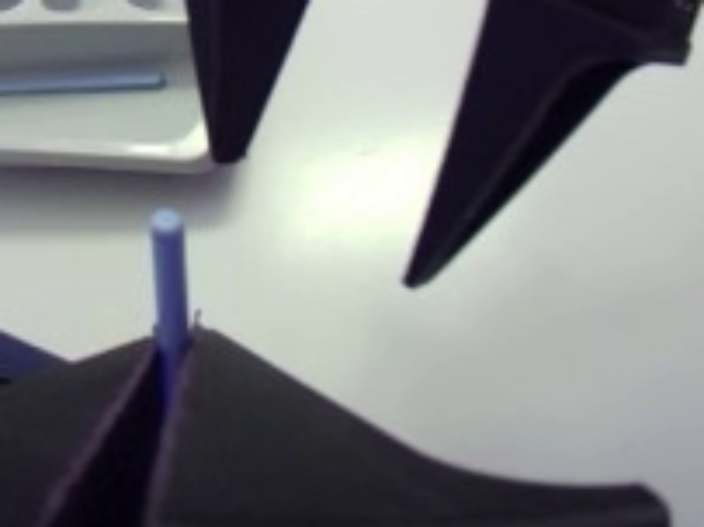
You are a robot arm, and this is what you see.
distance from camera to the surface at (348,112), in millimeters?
Looks like 388 mm.
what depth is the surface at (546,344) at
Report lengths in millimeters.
Somewhere near 324 mm.
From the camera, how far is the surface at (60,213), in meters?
Estimated at 0.39 m.
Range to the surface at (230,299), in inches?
It's 14 in away.
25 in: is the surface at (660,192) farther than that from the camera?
No.
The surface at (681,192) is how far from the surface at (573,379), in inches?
It's about 4 in.
